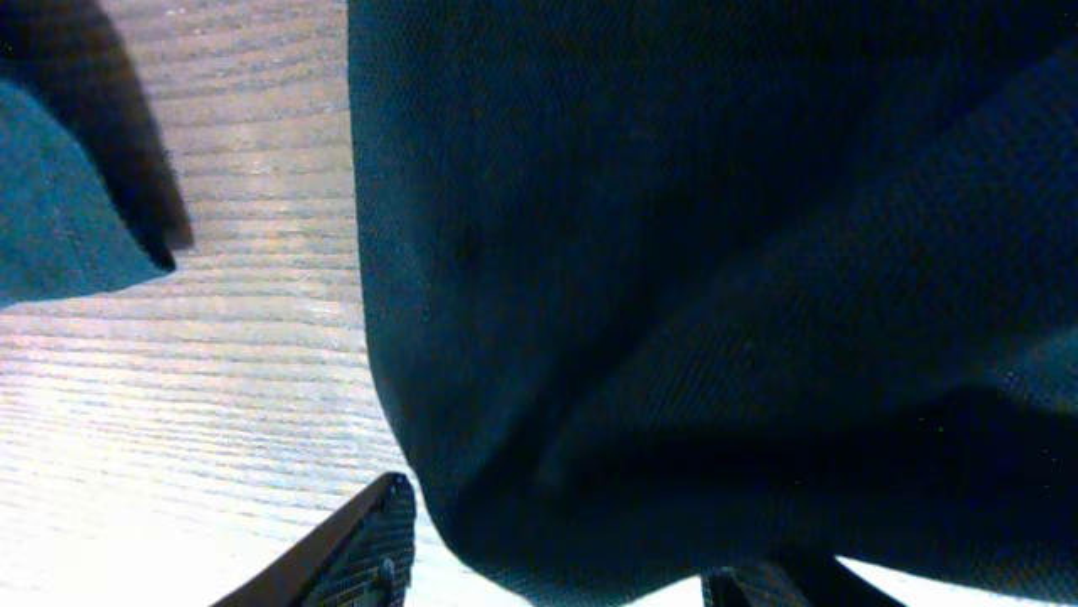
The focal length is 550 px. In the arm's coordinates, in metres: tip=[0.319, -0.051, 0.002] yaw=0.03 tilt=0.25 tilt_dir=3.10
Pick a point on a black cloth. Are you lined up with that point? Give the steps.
Black cloth: at (720, 203)
Going straight down, the gripper lands at: (537, 498)
Error right in the picture ≈ 0.024 m
Error up in the picture ≈ 0.051 m
Picture right, in the arm's axes = (cos(yaw), sin(yaw)) = (cos(0.03), sin(0.03)) = (1.000, 0.030)
Picture up, in the arm's axes = (-sin(yaw), cos(yaw)) = (-0.030, 1.000)
Move = error right × picture right + error up × picture up = 0.024 × (1.000, 0.030) + 0.051 × (-0.030, 1.000) = (0.022, 0.052) m
Goal = tip + move = (0.319, -0.051) + (0.022, 0.052) = (0.341, 0.001) m
Distance to move = √(0.022² + 0.052²) = 0.056 m
Lined up (within 0.02 m)? 0.056 ≥ 0.02, so no
